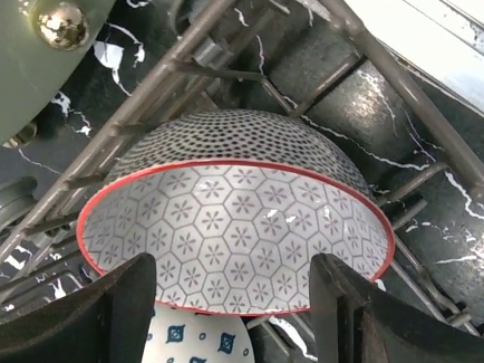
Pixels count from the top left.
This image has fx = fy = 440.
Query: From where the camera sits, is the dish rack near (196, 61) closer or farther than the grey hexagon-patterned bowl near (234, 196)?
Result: closer
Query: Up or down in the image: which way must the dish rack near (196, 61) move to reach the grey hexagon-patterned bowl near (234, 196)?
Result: down
